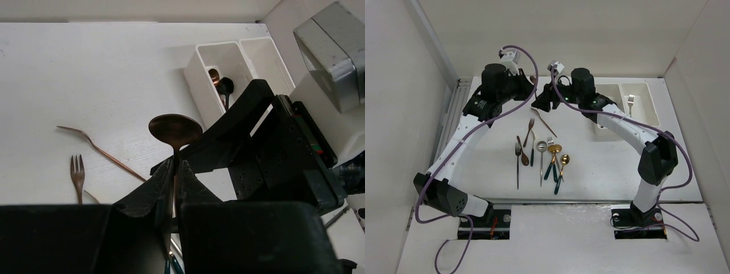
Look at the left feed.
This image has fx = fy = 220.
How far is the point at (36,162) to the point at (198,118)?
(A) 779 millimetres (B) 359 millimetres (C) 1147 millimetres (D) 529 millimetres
(B) 359 millimetres
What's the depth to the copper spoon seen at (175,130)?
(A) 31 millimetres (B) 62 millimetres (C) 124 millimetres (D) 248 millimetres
(C) 124 millimetres
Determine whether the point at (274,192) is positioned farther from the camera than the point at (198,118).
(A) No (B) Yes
(A) No
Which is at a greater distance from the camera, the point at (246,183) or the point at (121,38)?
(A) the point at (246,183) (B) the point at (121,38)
(B) the point at (121,38)
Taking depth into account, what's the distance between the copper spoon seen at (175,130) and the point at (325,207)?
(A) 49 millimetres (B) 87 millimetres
(B) 87 millimetres
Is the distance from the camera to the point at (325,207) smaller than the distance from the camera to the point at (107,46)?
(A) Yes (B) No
(A) Yes
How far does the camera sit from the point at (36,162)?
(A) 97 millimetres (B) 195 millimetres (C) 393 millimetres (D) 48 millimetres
(C) 393 millimetres
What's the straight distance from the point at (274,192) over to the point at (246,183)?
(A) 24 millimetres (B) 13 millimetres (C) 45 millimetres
(C) 45 millimetres
